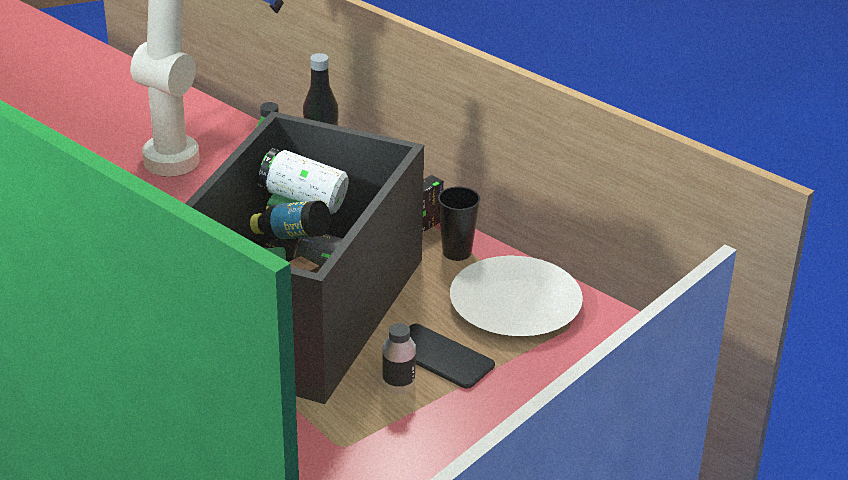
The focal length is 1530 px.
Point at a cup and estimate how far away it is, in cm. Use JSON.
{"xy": [458, 221], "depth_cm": 242.0}
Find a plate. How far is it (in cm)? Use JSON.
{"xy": [516, 295], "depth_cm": 239.5}
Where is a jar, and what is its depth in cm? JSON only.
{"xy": [302, 179], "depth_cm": 231.5}
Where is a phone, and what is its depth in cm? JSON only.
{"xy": [449, 357], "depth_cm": 226.1}
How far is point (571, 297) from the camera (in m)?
2.376
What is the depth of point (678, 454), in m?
2.355
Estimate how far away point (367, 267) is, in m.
2.223
